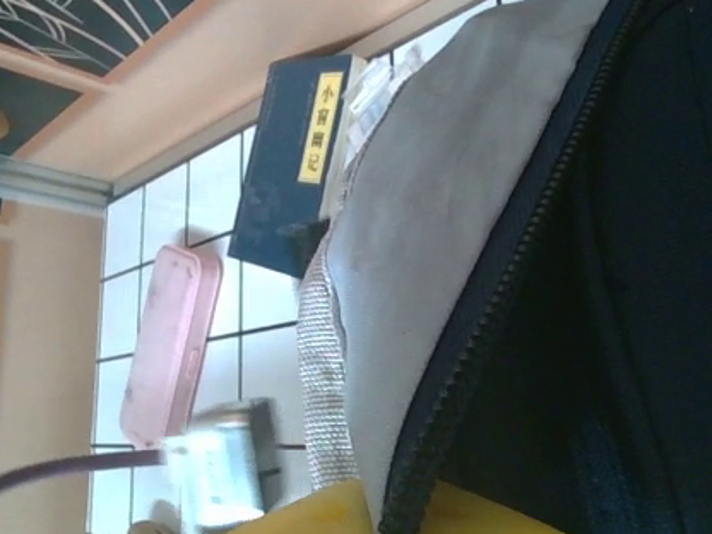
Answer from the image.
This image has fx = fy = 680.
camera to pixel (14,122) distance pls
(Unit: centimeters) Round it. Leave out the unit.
73
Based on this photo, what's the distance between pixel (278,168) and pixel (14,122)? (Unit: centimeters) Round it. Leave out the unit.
33
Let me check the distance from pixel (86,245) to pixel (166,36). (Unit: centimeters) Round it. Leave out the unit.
41
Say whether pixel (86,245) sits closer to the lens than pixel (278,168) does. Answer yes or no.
no
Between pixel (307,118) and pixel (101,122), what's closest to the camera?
pixel (307,118)
